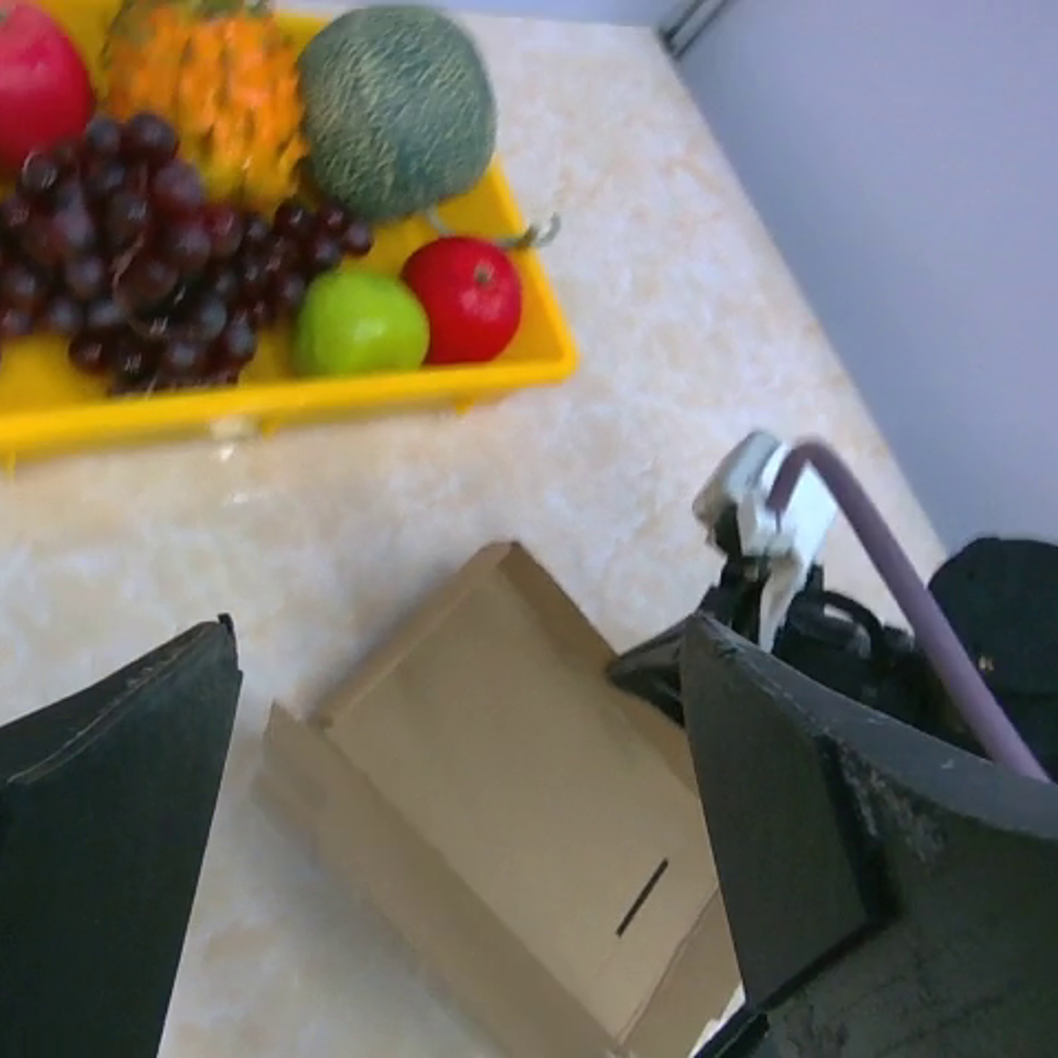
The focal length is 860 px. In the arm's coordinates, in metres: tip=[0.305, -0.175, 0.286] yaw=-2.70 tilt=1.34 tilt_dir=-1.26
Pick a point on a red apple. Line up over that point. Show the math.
Red apple: at (466, 281)
Spot straight below the gripper: (157, 813)
Gap right in the image ≈ 0.112 m
Gap up in the image ≈ 0.279 m
Image right, in the arm's axes = (cos(yaw), sin(yaw)) = (cos(-2.70), sin(-2.70)) = (-0.904, -0.427)
Image up, in the arm's axes = (-sin(yaw), cos(yaw)) = (0.427, -0.904)
Move = gap right * image right + gap up * image up = 0.112 * (-0.904, -0.427) + 0.279 * (0.427, -0.904) = (0.018, -0.300) m
Target = tip + move = (0.305, -0.175) + (0.018, -0.300) = (0.323, -0.475) m
Length of the move = sqrt(0.018^2 + (-0.300)^2) = 0.301 m
Lined up before moving (within 0.02 m)? 0.301 >= 0.02, so no
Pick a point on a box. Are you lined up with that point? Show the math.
Box: at (505, 799)
Spot straight below the gripper: (157, 813)
Gap right in the image ≈ 0.179 m
Gap up in the image ≈ 0.018 m
Image right, in the arm's axes = (cos(yaw), sin(yaw)) = (cos(-2.70), sin(-2.70)) = (-0.904, -0.427)
Image up, in the arm's axes = (-sin(yaw), cos(yaw)) = (0.427, -0.904)
Move = gap right * image right + gap up * image up = 0.179 * (-0.904, -0.427) + 0.018 * (0.427, -0.904) = (-0.154, -0.093) m
Target = tip + move = (0.305, -0.175) + (-0.154, -0.093) = (0.151, -0.268) m
Length of the move = sqrt((-0.154)^2 + (-0.093)^2) = 0.180 m
Lined up (within 0.02 m)? 0.180 >= 0.02, so no
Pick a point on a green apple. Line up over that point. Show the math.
Green apple: at (362, 325)
Spot straight below the gripper: (157, 813)
Gap right in the image ≈ 0.055 m
Gap up in the image ≈ 0.232 m
Image right, in the arm's axes = (cos(yaw), sin(yaw)) = (cos(-2.70), sin(-2.70)) = (-0.904, -0.427)
Image up, in the arm's axes = (-sin(yaw), cos(yaw)) = (0.427, -0.904)
Move = gap right * image right + gap up * image up = 0.055 * (-0.904, -0.427) + 0.232 * (0.427, -0.904) = (0.049, -0.233) m
Target = tip + move = (0.305, -0.175) + (0.049, -0.233) = (0.354, -0.408) m
Length of the move = sqrt(0.049^2 + (-0.233)^2) = 0.238 m
Lined up before moving (within 0.02 m)? 0.238 >= 0.02, so no
